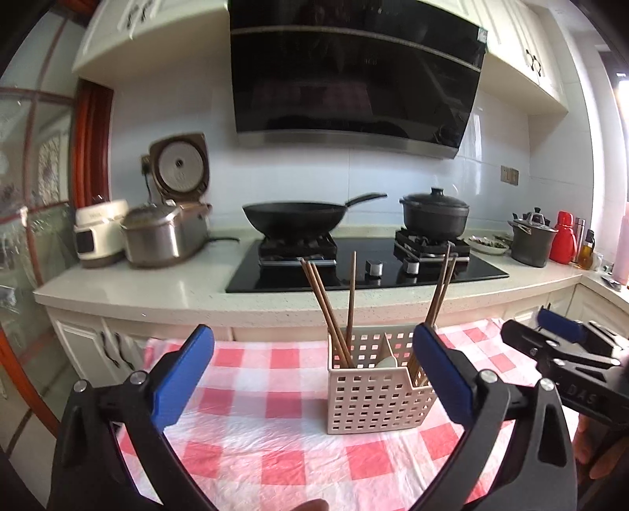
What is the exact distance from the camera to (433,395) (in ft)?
0.80

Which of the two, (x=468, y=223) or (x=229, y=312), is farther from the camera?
(x=468, y=223)

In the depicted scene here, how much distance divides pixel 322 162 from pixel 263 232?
458mm

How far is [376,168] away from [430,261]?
48.5 centimetres

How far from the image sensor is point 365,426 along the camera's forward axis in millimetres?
270

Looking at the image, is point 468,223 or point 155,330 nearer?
point 155,330

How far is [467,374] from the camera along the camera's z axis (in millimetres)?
69

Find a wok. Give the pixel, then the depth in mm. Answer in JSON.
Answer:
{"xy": [293, 216], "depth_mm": 590}

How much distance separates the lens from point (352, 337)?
309 mm

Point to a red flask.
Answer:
(564, 238)

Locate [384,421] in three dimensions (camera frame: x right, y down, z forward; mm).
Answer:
(96, 221, 265)

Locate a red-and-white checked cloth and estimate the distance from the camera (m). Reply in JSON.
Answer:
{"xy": [275, 432], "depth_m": 0.283}

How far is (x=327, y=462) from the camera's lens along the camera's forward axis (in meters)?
0.23

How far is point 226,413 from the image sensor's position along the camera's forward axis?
0.31 m

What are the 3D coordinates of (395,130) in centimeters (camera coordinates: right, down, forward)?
(31.2, -48.5, 79.3)

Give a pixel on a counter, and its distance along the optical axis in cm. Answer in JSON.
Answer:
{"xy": [157, 283], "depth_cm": 54.5}

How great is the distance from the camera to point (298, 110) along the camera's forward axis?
725mm

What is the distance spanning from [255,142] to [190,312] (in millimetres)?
654

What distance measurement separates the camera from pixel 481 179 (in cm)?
100.2

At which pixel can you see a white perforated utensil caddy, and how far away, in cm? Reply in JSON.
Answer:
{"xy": [374, 397], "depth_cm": 24.6}

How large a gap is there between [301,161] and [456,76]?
0.73 meters

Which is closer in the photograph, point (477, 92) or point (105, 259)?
point (105, 259)

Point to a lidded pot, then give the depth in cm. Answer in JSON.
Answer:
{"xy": [434, 214], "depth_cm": 65.2}
